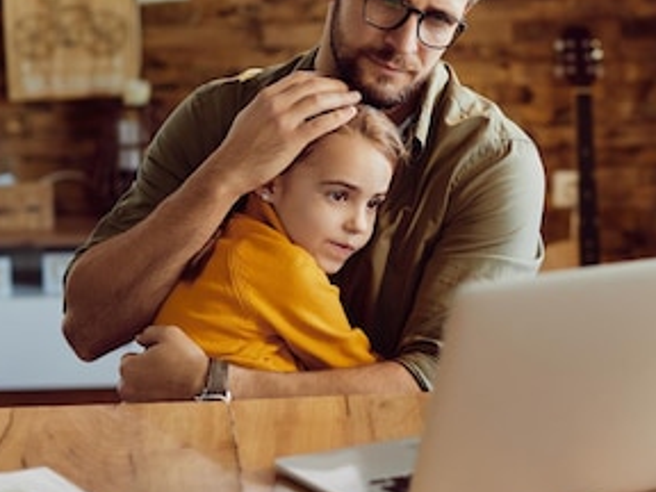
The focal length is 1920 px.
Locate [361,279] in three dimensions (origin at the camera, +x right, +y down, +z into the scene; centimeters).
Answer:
(5, 5, 266)

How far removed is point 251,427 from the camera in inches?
80.0

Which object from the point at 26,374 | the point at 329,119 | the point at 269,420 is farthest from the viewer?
the point at 26,374

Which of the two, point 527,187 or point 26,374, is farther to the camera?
point 26,374

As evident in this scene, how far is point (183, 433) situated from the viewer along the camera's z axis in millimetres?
2020

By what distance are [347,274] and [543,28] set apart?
9.31ft

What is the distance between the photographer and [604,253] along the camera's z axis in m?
5.46

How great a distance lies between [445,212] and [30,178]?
10.2 ft

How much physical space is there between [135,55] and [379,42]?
9.56ft

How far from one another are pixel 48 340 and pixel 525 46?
1.54 meters

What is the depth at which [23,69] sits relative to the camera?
17.7ft

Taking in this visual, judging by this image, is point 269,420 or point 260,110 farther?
point 260,110

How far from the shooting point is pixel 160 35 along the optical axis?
5426 mm

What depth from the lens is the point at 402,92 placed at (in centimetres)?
257

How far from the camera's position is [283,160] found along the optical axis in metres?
2.47

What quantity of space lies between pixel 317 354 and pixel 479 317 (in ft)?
3.29

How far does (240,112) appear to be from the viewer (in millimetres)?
2622

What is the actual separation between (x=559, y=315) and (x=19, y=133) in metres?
4.09

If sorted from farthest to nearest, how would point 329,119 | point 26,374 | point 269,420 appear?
point 26,374
point 329,119
point 269,420

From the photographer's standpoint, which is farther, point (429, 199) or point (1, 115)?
point (1, 115)

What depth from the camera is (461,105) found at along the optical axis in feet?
8.51

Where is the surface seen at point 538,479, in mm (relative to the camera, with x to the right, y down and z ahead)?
(184, 204, 1675)

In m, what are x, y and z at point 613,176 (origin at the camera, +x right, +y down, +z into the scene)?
(0.81, -0.20, 5.43)
